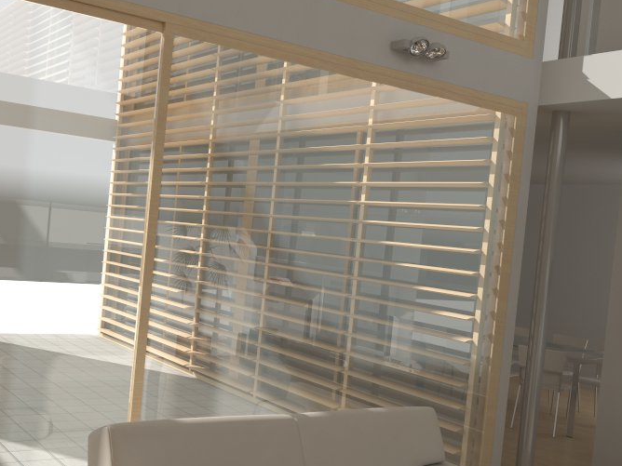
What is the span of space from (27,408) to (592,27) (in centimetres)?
418

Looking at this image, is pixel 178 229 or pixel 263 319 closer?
pixel 178 229

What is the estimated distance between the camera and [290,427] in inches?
145

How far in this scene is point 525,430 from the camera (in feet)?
19.0

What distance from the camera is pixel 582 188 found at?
11.2 m

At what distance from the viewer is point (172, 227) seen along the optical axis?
13.8 feet

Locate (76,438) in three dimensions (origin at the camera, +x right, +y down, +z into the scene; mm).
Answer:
(-1142, 1003, 3986)

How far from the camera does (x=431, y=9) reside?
16.8 ft

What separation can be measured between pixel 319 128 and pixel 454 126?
1050mm

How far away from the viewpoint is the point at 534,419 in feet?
19.0

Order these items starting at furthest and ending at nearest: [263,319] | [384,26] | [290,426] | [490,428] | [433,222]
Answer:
[490,428]
[433,222]
[384,26]
[263,319]
[290,426]

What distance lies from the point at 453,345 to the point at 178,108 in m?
2.42

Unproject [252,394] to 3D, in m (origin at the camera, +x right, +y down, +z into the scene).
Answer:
(-0.32, 0.89, 4.51)

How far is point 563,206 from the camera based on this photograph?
11443mm

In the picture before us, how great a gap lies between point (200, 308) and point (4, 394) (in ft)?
3.45

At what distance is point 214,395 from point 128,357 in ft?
1.77

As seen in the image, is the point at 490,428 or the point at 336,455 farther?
the point at 490,428

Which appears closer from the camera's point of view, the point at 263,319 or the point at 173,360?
the point at 173,360

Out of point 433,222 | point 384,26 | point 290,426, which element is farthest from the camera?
point 433,222

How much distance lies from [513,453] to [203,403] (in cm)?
355

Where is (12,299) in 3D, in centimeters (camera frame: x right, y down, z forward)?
(-137, 30, 378)

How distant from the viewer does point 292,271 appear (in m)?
4.63

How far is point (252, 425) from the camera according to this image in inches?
141
